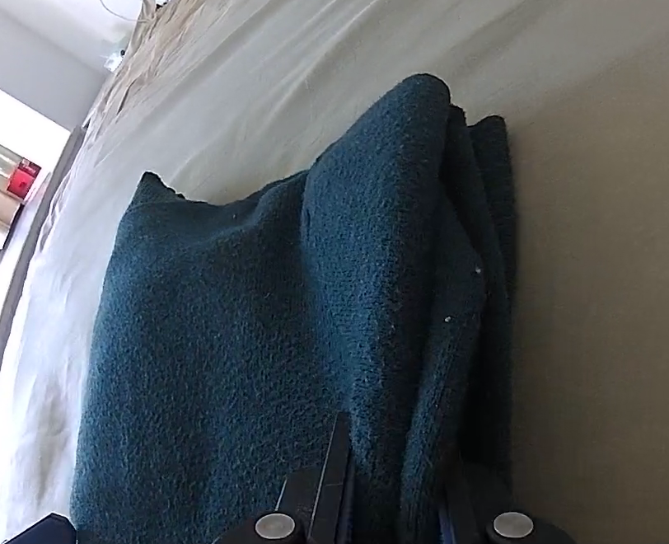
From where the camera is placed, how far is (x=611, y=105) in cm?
16.7

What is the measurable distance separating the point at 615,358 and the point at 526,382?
30mm

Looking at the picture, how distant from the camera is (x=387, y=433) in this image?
0.373 ft

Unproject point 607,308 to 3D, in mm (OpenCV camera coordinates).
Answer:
(84, 11, 141)

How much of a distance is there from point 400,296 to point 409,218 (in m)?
0.03

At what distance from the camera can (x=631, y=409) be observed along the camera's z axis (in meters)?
0.12

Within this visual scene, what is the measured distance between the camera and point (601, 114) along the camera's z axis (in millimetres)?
169

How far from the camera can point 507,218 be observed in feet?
0.55

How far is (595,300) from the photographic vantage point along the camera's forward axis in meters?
0.14

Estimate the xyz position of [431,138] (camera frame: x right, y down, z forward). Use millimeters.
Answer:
(30, -43, 158)

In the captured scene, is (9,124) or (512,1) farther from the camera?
(9,124)

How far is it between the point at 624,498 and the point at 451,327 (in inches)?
2.78

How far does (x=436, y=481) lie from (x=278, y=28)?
459mm

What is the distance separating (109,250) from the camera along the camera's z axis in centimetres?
52.4

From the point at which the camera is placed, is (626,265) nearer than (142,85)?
Yes

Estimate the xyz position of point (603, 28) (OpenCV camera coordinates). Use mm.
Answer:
(114, -109, 183)

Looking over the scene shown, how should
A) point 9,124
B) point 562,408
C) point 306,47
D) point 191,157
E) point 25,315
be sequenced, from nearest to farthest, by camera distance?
point 562,408 < point 306,47 < point 191,157 < point 25,315 < point 9,124

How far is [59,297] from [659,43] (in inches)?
27.25

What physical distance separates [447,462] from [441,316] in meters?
0.04

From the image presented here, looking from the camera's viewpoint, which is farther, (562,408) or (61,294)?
(61,294)

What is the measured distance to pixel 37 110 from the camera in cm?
179.8

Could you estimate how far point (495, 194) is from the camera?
0.17m

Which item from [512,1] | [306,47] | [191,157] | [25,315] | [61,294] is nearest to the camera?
[512,1]
